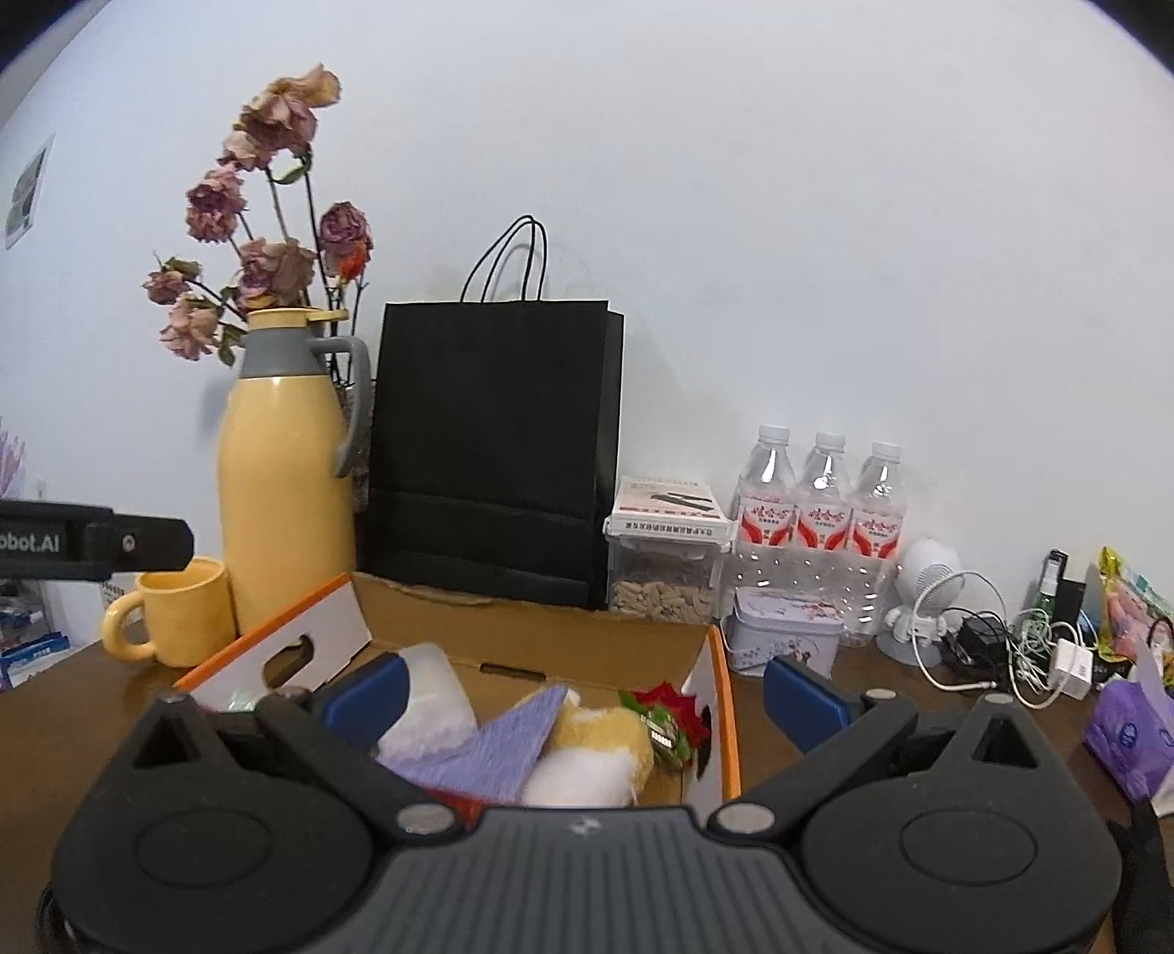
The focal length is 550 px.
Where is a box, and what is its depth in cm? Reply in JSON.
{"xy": [670, 534], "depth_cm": 45.1}
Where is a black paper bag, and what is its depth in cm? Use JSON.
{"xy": [495, 428], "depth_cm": 52.0}
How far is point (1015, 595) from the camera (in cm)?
54.1
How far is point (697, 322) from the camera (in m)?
0.558
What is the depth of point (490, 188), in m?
0.561
